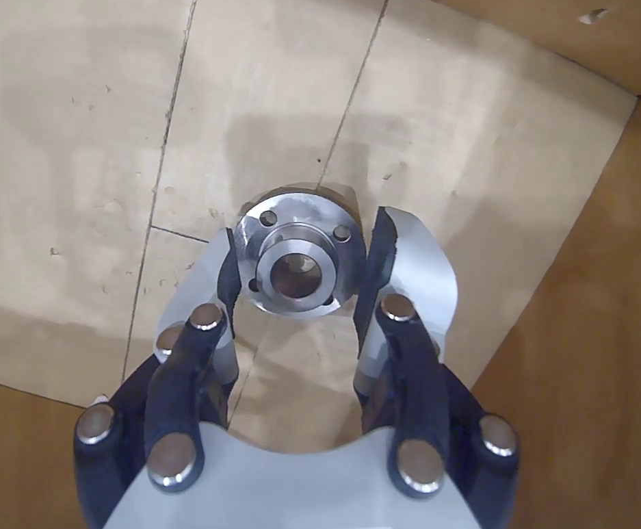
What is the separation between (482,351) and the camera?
169 millimetres

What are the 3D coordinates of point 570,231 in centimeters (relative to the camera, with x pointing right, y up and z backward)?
(11.0, 1.4, -14.5)

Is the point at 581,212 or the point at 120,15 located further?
the point at 581,212

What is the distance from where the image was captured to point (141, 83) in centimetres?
10.9

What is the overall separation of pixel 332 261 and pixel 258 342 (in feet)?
0.21

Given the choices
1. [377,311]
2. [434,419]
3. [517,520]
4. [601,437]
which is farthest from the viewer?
[517,520]

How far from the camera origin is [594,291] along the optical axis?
0.13m

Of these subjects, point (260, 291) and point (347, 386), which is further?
point (347, 386)

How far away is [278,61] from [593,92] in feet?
0.40

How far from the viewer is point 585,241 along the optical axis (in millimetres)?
137

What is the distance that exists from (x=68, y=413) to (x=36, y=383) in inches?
0.88

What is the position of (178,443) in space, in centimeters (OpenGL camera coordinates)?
(-2.6, -3.2, -5.9)

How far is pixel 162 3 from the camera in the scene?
0.10m

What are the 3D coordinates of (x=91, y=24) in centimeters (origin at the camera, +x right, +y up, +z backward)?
(-8.0, 8.3, -9.9)

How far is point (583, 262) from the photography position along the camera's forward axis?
13.5 centimetres

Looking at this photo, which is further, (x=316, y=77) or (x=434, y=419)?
(x=316, y=77)

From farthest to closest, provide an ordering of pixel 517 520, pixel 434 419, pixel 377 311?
pixel 517 520, pixel 377 311, pixel 434 419

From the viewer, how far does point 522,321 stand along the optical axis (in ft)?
0.52

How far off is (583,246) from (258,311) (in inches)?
5.63

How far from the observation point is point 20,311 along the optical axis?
0.469ft

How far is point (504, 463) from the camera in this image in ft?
0.21

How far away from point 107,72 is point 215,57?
4.0 centimetres

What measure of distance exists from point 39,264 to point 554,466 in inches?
8.82
